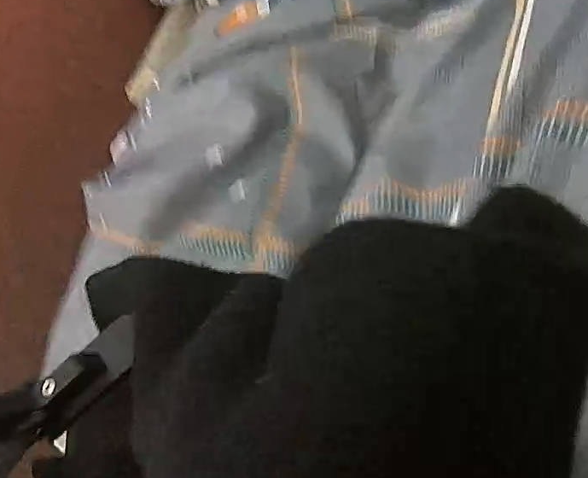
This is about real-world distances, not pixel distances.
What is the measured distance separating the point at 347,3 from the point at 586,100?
28.6 centimetres

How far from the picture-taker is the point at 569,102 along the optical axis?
7.74 inches

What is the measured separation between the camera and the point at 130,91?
592 mm

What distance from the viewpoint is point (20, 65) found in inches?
23.03

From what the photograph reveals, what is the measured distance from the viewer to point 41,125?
1.910 feet

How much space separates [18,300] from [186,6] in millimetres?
403

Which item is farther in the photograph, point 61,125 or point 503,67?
point 61,125

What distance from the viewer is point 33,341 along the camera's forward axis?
532mm

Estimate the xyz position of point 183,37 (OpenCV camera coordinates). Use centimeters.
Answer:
(-12.2, -24.3, 57.4)

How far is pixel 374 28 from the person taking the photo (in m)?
0.406

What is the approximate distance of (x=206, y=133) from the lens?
40.9 centimetres

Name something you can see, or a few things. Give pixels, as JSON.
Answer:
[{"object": "pants", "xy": [369, 451]}]

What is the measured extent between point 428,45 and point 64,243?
434 millimetres

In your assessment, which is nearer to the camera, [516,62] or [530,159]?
[530,159]

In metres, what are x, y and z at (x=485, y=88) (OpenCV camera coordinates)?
(0.102, -0.088, 0.269)

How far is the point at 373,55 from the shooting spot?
398 millimetres

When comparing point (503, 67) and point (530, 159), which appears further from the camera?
point (503, 67)

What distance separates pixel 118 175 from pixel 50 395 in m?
0.360
